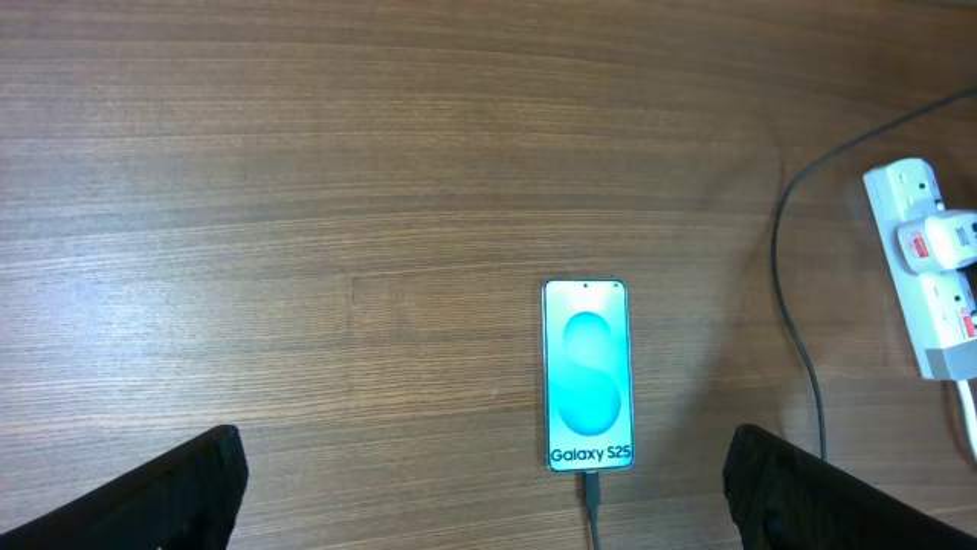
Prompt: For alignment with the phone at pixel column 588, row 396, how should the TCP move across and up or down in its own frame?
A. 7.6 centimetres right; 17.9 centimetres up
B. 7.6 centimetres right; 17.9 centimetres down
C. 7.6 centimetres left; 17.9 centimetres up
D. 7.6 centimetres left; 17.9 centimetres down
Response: B

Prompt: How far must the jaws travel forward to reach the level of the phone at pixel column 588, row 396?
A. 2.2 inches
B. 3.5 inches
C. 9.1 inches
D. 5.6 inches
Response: C

